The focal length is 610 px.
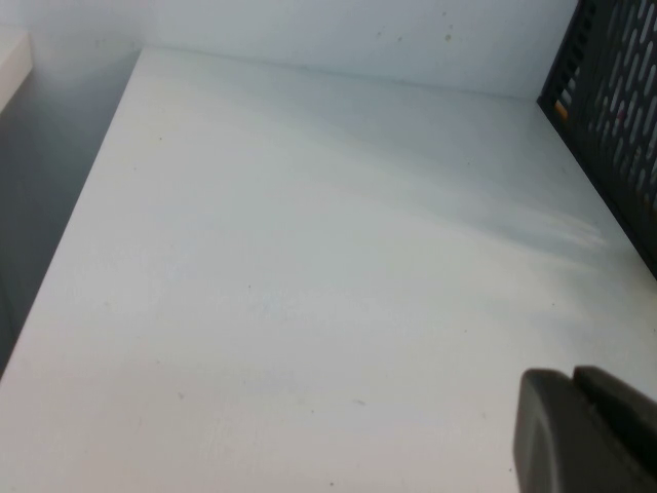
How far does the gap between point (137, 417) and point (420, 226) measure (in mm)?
225

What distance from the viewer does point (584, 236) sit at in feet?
1.457

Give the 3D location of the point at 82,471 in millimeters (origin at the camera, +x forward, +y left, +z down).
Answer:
(242, 97, 87)

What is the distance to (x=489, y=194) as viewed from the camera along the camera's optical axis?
1.521 feet

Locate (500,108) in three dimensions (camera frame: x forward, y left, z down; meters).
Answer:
(0.585, -0.161, -0.133)

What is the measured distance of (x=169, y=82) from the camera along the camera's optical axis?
1.646 feet

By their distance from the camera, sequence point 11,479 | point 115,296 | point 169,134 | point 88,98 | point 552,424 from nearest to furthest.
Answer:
point 552,424
point 11,479
point 115,296
point 169,134
point 88,98

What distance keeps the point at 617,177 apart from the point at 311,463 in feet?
1.127

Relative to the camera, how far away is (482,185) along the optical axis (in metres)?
0.472

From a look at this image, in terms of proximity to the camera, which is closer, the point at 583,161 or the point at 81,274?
the point at 81,274

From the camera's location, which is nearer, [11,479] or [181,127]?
[11,479]

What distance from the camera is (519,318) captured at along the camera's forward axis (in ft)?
1.189

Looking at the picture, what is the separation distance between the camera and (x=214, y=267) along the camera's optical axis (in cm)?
34.5

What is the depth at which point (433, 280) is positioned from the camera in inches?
14.71

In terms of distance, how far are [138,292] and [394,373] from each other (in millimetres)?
138

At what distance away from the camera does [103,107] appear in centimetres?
57.6

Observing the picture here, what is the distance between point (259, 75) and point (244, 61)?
28 millimetres

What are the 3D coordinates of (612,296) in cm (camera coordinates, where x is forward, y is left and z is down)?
(39.6, -18.0, 3.0)

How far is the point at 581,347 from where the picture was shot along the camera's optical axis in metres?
0.353

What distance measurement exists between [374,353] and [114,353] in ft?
0.417

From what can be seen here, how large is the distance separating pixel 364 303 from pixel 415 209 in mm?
110

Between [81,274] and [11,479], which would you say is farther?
[81,274]

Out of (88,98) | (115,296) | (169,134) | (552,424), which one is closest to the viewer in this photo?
(552,424)
